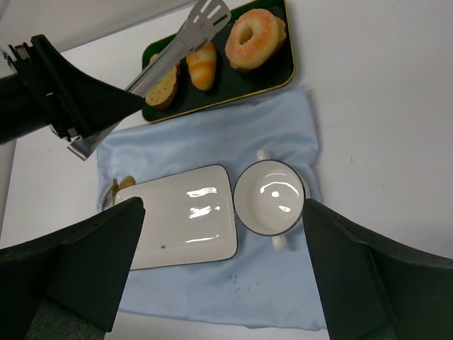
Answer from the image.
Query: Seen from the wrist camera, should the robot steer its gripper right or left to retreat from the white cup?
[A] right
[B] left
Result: [B]
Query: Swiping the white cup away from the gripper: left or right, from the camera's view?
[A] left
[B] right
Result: [B]
